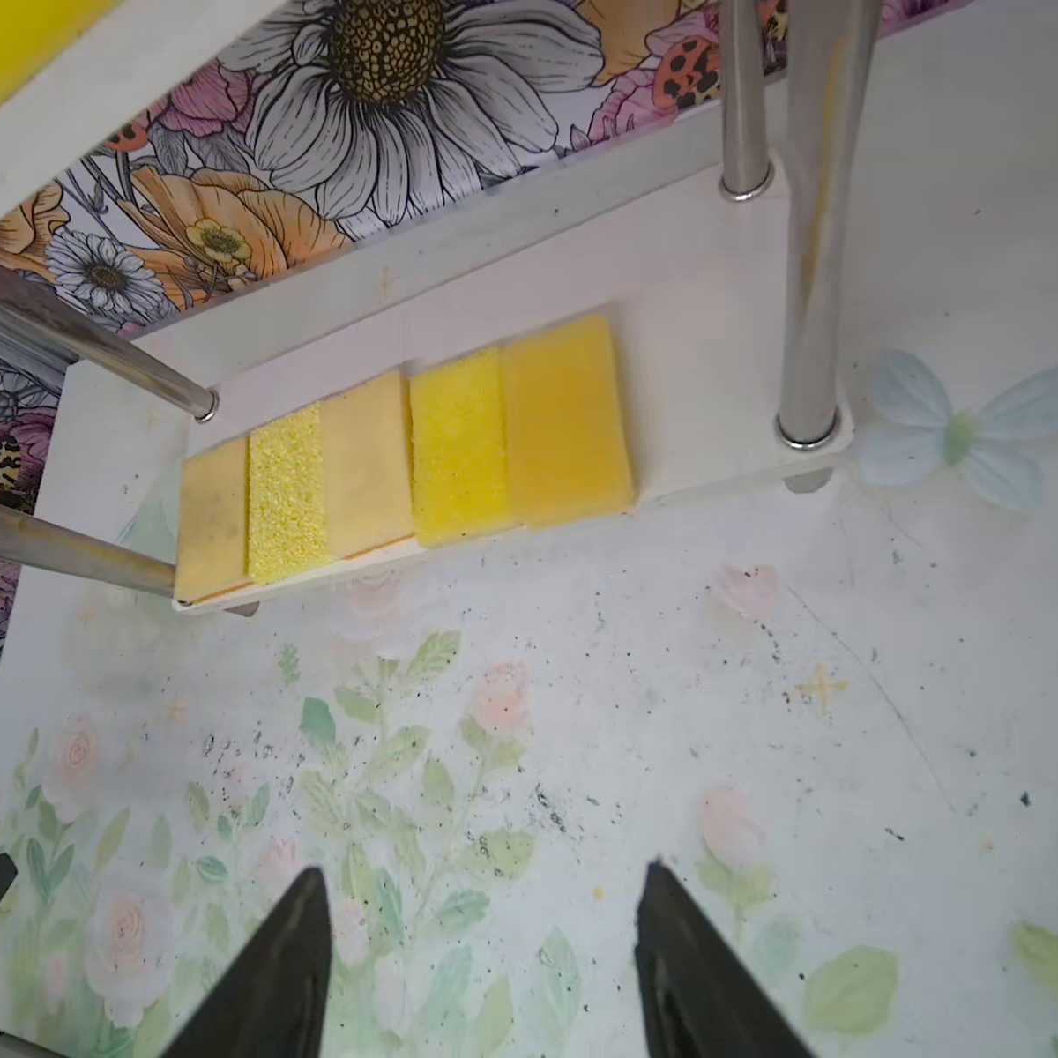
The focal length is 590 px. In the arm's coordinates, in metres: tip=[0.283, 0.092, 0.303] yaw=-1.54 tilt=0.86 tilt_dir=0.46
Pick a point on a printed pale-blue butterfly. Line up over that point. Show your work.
Printed pale-blue butterfly: pixel (925, 438)
Spot straight below the gripper: (703, 786)
Error right in the picture: about 0.141 m
Error up in the picture: about 0.183 m
Picture right, in the arm's axes = (cos(yaw), sin(yaw)) = (cos(-1.54), sin(-1.54)) = (0.031, -1.000)
Picture up, in the arm's axes = (-sin(yaw), cos(yaw)) = (1.000, 0.031)
Move = error right * picture right + error up * picture up = 0.141 * (0.031, -1.000) + 0.183 * (1.000, 0.031) = (0.187, -0.135) m
Target = tip + move = (0.283, 0.092) + (0.187, -0.135) = (0.470, -0.043) m
Length of the move = sqrt(0.187^2 + (-0.135)^2) = 0.231 m
Lined up already (within 0.02 m)? 0.231 >= 0.02, so no
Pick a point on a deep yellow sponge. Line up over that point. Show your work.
Deep yellow sponge: pixel (460, 494)
Spot straight below the gripper: (703, 786)
Error right in the picture: about -0.121 m
Error up in the picture: about 0.162 m
Picture right, in the arm's axes = (cos(yaw), sin(yaw)) = (cos(-1.54), sin(-1.54)) = (0.031, -1.000)
Picture up, in the arm's axes = (-sin(yaw), cos(yaw)) = (1.000, 0.031)
Move = error right * picture right + error up * picture up = -0.121 * (0.031, -1.000) + 0.162 * (1.000, 0.031) = (0.158, 0.126) m
Target = tip + move = (0.283, 0.092) + (0.158, 0.126) = (0.441, 0.218) m
Length of the move = sqrt(0.158^2 + 0.126^2) = 0.202 m
Lined up already (within 0.02 m)? 0.202 >= 0.02, so no
